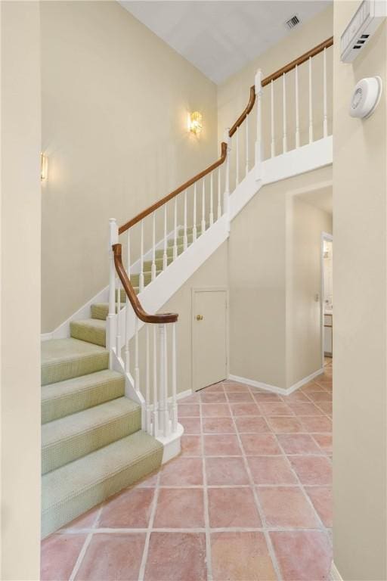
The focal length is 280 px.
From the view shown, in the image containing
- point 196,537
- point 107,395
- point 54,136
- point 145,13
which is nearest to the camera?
point 196,537

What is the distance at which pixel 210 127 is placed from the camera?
5.18m

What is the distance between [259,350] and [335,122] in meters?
2.77

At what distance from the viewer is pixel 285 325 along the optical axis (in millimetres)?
3299

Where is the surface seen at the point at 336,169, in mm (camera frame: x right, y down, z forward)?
(600, -509, 1180)

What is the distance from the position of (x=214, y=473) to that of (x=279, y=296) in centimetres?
203

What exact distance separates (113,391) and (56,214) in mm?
2030

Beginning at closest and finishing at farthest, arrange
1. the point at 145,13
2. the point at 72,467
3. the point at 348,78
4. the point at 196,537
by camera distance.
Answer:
the point at 348,78 → the point at 196,537 → the point at 72,467 → the point at 145,13

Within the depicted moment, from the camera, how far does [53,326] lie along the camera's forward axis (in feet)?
10.1

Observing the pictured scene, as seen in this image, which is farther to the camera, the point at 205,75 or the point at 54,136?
the point at 205,75

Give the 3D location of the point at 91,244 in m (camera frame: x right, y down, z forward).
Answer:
(-1.24, -0.55, 3.41)

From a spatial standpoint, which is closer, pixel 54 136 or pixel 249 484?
pixel 249 484

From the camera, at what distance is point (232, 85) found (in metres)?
5.03

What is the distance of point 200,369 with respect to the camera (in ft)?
11.4

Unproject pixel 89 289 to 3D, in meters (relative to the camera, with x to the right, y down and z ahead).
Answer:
(-1.25, -0.01, 3.39)

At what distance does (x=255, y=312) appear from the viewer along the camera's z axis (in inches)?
140

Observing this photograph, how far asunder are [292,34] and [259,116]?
1973mm

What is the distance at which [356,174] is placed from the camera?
1.05 metres

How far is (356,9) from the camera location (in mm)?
1004

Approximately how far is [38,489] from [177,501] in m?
1.07

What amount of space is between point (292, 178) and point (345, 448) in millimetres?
2879

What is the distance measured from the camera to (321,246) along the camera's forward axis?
4004 millimetres

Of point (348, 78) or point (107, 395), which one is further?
point (107, 395)
